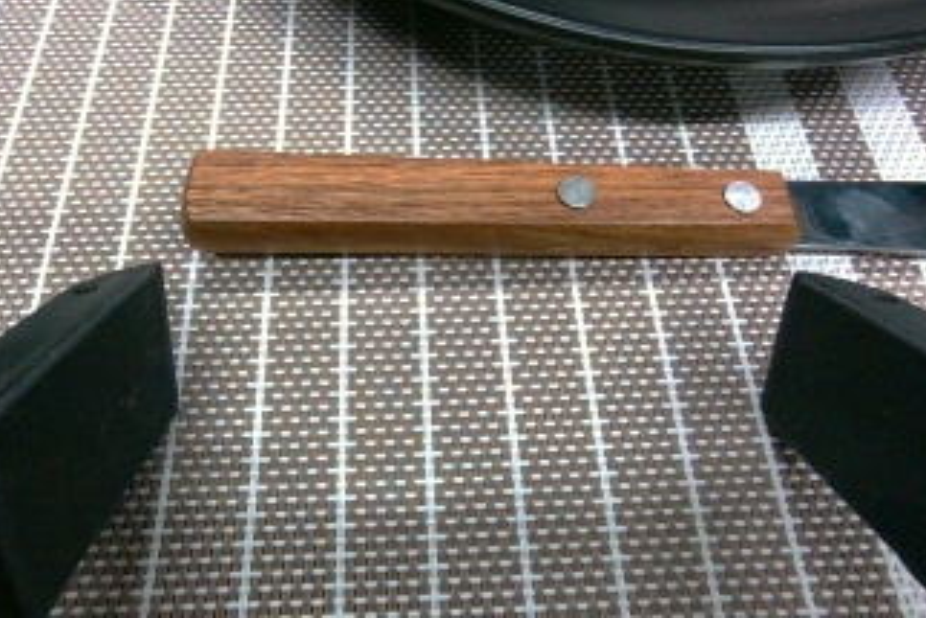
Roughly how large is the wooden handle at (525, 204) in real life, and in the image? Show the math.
True size: about 9.5 cm
Edges: (185, 200), (789, 208)
Size in the image = sqrt((789 - 185)^2 + (208 - 200)^2) = 604 px
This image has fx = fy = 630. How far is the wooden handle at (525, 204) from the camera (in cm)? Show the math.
Depth = focal length * true size / size in the image = 630 * 9.5 / 604 = 9.9 cm
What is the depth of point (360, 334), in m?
0.099
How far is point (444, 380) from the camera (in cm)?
9.6
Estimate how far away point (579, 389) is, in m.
0.096
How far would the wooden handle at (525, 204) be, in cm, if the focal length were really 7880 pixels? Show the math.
Depth = focal length * true size / size in the image = 7880 * 9.5 / 604 = 123.9 cm
